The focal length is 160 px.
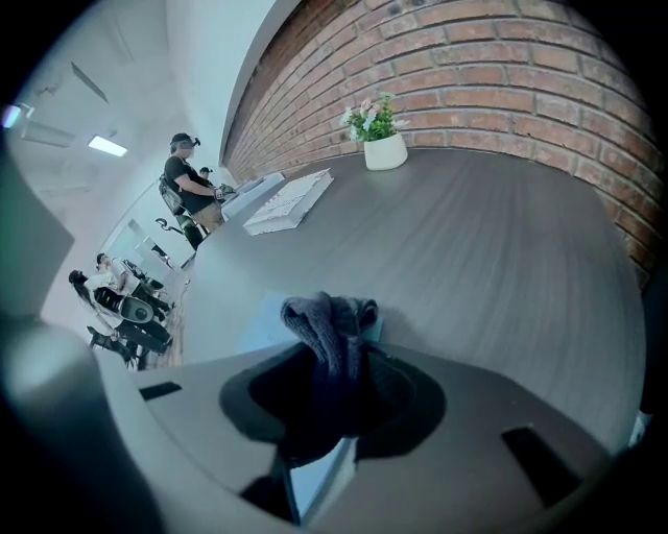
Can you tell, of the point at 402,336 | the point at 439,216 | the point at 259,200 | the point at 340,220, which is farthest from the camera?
the point at 259,200

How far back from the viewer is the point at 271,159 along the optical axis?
1186 mm

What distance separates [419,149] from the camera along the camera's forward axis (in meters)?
0.396

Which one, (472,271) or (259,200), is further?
(259,200)

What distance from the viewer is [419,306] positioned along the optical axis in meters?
0.126

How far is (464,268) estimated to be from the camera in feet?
0.419

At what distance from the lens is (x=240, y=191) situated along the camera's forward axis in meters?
1.282

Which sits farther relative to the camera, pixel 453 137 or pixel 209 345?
pixel 453 137

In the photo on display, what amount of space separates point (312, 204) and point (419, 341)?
348mm

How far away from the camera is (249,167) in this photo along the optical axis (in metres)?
1.755

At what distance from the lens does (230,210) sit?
3.590 ft

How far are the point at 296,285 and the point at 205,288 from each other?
283 mm

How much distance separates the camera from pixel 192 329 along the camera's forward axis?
0.752ft

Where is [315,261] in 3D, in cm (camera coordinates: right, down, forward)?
(-2.5, -0.3, 22.0)

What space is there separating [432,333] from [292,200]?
353mm

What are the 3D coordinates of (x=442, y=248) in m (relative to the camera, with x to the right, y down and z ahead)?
(0.120, -0.016, 0.153)

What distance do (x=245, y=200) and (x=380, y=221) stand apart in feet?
4.207
